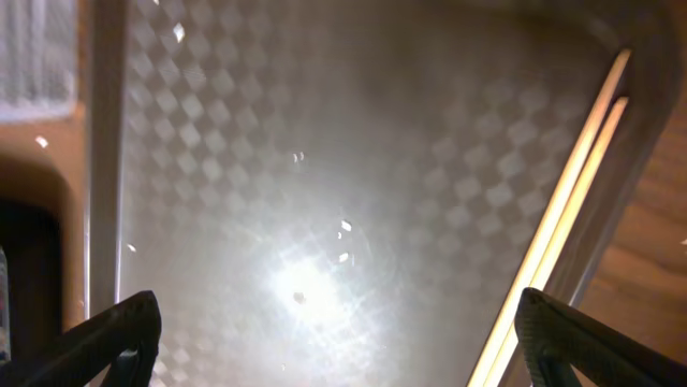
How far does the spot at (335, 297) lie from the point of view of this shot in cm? Approx. 22.5 centimeters.
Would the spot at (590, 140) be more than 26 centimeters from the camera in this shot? Nope.
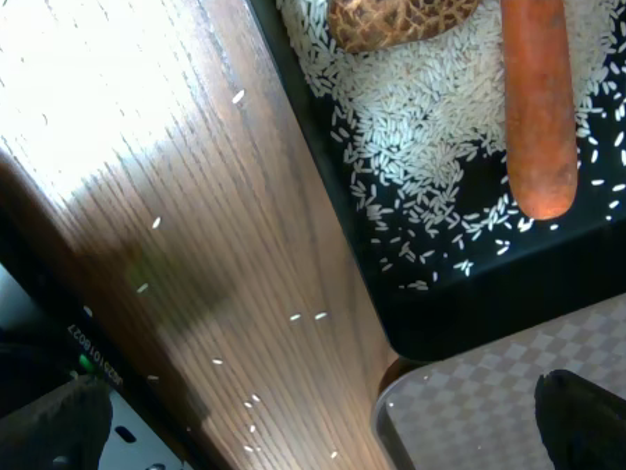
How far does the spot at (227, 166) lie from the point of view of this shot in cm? Approx. 20.7 centimeters.
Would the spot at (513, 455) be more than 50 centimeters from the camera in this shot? Nope.
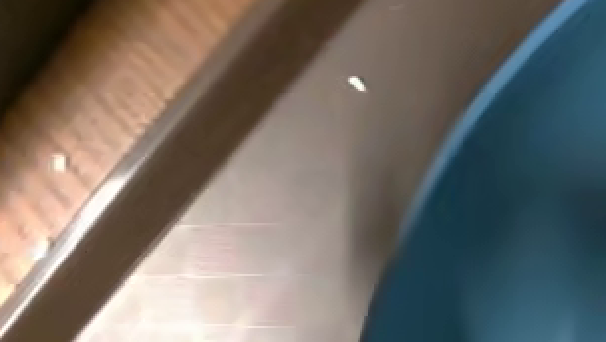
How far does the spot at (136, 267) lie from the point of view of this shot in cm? Approx. 15.7 centimeters.
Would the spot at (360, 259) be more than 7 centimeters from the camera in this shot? Yep.
